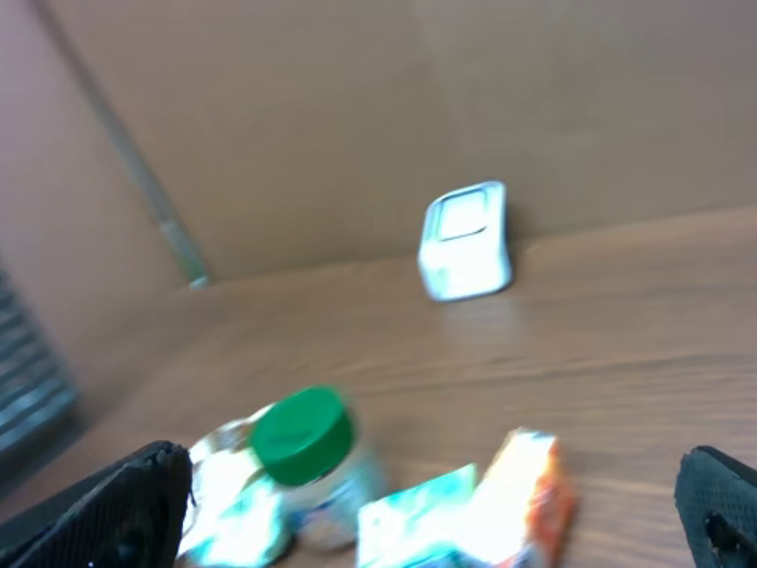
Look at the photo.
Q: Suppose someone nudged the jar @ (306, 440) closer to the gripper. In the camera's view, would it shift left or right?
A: Right.
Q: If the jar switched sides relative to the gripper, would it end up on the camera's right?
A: Yes.
